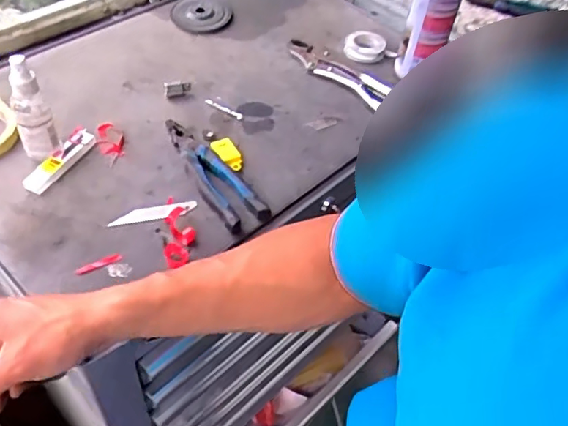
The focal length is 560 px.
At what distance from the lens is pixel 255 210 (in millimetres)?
640

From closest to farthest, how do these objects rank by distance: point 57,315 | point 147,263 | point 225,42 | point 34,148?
point 57,315
point 147,263
point 34,148
point 225,42

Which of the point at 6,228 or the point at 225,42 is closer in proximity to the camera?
the point at 6,228

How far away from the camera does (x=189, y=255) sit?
1.951 ft

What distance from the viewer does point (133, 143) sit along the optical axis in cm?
71.5

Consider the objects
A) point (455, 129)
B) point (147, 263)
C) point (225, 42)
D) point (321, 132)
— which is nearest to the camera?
point (147, 263)

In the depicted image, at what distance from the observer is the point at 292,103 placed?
0.786 metres

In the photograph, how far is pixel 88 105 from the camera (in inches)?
28.54

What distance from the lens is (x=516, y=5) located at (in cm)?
119.8

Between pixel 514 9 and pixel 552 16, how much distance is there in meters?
0.096

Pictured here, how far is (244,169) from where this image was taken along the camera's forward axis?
0.698 metres

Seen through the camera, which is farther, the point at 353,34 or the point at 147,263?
the point at 353,34

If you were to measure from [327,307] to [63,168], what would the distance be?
36.7cm

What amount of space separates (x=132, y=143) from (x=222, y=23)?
0.973ft

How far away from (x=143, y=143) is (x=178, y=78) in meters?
0.130

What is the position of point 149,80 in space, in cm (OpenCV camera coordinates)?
(-18.9, -18.6, 78.9)

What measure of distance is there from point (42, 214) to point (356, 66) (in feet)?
1.612

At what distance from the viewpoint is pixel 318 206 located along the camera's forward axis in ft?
2.305

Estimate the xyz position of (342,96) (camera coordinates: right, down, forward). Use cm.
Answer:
(8.5, -16.7, 80.8)

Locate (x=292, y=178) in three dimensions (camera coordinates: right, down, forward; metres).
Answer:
(0.011, -0.044, 0.705)

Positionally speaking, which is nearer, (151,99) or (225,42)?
(151,99)

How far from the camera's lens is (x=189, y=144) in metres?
0.698

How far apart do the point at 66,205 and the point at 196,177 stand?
14.9 centimetres
